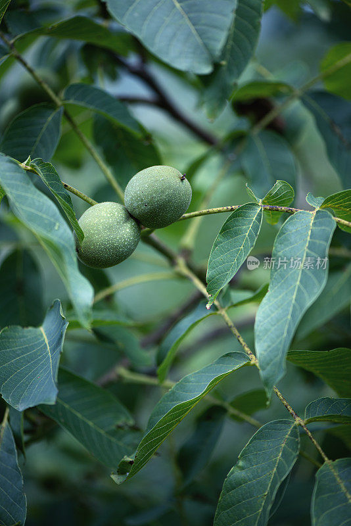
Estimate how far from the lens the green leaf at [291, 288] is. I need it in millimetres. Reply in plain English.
418 mm or so.
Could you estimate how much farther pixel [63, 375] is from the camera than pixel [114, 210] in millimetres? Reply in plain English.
By about 79 mm.
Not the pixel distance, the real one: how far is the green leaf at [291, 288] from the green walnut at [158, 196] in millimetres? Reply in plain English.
Estimated: 117 mm.
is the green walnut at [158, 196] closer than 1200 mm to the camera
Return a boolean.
True
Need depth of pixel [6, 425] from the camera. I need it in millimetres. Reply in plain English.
Looks like 516 mm.
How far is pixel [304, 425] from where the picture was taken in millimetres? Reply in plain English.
I'd estimate 467 mm.
